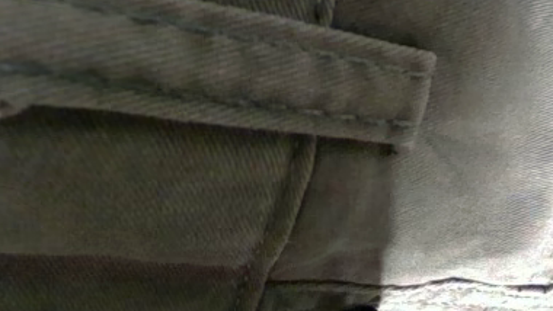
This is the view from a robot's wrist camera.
camera to the spot at 504,79 distance pls
Answer: ~2.8 inches
I want to know how far the spot at 349,231 is from the camera.
Answer: ~3.0 inches
Next: the spot at 179,310 or the spot at 92,55, which is closer to the camera?
Answer: the spot at 92,55
What's the range from the camera to the spot at 325,250?
Answer: ~3.0 inches
What's the distance from my viewpoint to the spot at 361,198?
Answer: ~2.9 inches
Say whether the spot at 447,239 is located less than 2 inches from the camera that shot this.
Answer: no
So how far is the spot at 325,250 from the spot at 504,79?
Answer: ~1.6 inches
